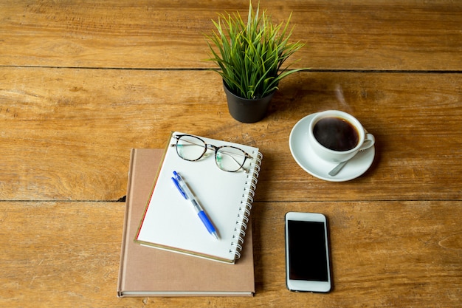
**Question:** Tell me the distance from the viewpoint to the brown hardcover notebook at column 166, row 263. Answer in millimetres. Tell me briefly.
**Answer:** Looks like 972 mm.

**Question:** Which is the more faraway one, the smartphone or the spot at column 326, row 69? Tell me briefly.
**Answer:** That would be the spot at column 326, row 69.

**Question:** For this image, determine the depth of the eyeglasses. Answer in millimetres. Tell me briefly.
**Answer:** About 1054 mm from the camera.

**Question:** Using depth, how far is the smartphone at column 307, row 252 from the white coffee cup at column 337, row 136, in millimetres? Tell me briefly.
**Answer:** Just about 198 mm.

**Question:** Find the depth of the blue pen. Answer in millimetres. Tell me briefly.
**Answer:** The camera is 1000 mm from the blue pen.

